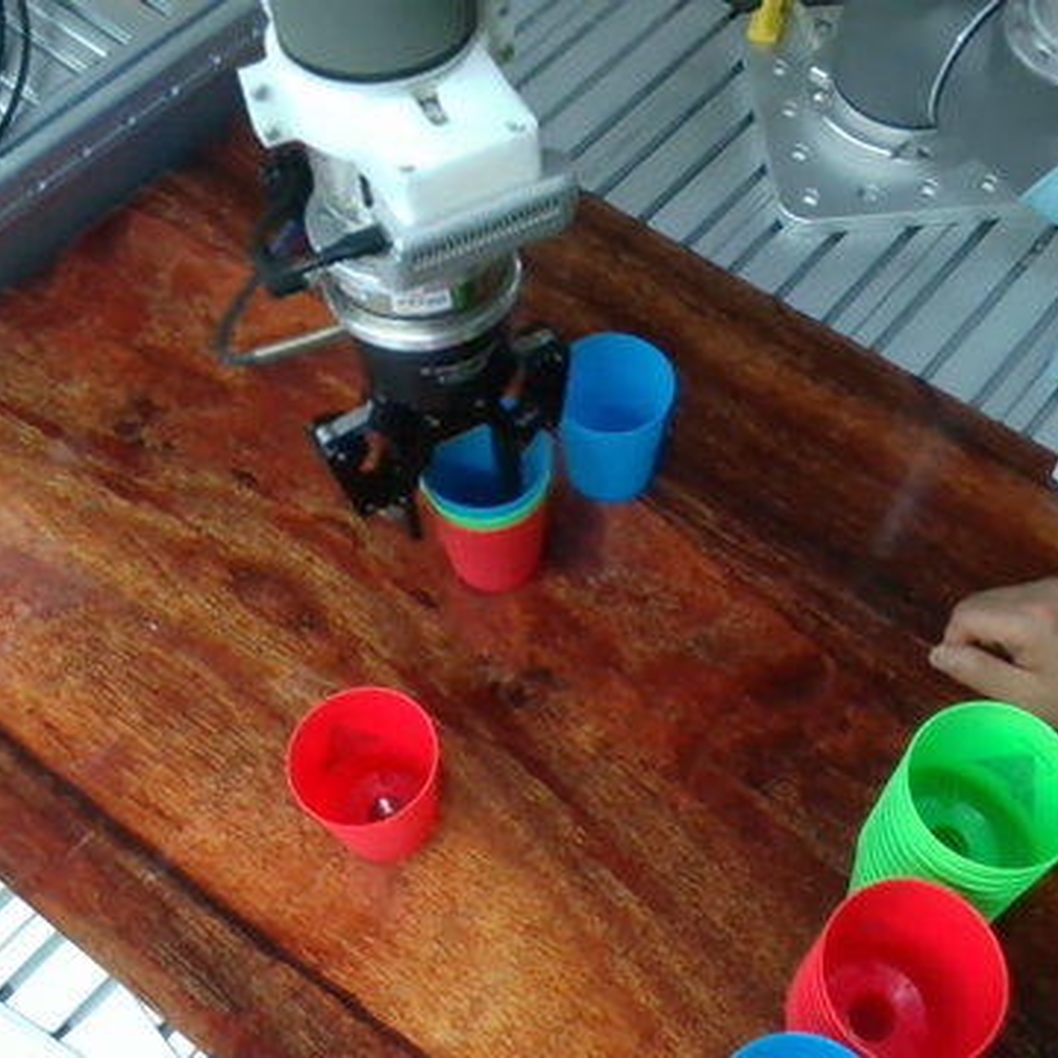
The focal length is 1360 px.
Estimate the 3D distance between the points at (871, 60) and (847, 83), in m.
0.04
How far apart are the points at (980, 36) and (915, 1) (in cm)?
5.0
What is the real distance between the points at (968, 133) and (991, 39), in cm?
6.1
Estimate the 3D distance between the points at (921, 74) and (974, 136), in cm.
5.7
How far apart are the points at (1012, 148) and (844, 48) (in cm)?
16.4
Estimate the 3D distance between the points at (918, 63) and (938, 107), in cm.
3.3
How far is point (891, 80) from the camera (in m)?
0.95
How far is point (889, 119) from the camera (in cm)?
98.9
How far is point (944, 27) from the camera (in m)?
0.90
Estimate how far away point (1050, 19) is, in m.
0.81
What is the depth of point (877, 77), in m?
0.96
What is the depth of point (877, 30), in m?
0.94
